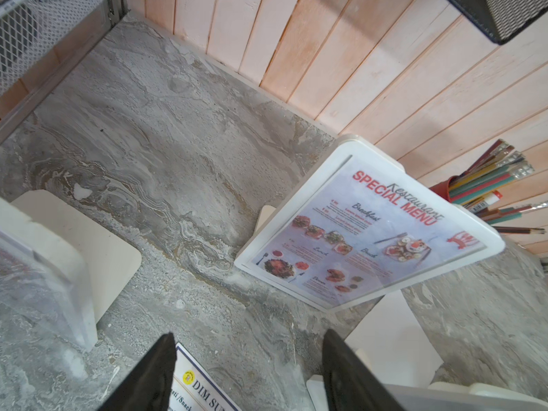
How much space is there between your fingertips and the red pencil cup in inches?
16.1
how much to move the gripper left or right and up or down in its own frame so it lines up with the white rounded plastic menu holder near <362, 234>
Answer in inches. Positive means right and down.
4.2, 1.2
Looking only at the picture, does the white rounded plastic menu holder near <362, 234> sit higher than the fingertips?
yes
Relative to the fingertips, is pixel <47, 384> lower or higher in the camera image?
lower
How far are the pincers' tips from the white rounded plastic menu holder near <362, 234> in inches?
6.5
